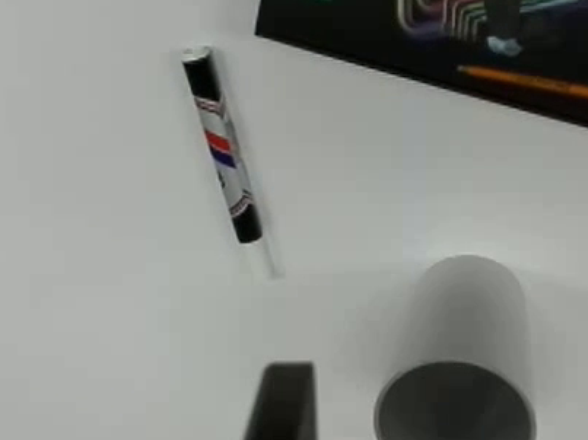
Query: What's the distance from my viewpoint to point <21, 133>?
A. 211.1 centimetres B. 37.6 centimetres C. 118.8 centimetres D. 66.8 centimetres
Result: D
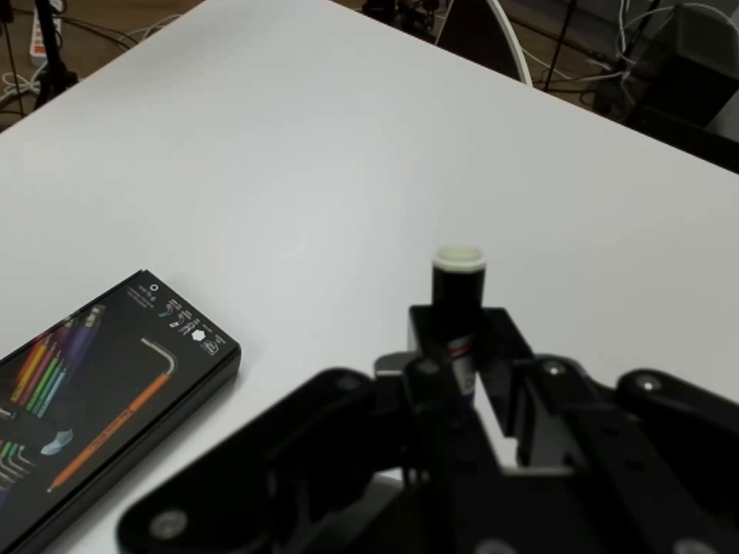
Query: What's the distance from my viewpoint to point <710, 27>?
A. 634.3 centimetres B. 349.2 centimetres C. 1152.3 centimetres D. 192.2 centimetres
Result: D
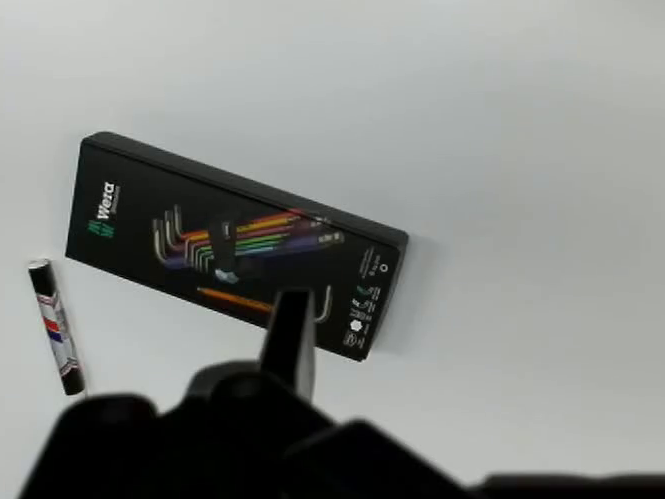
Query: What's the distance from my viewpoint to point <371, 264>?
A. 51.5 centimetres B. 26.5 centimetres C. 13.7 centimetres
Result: A
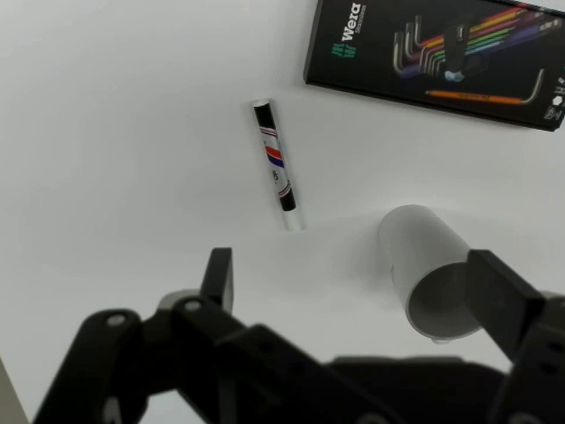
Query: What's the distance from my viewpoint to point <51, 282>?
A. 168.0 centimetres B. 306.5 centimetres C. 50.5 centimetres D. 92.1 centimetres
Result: C
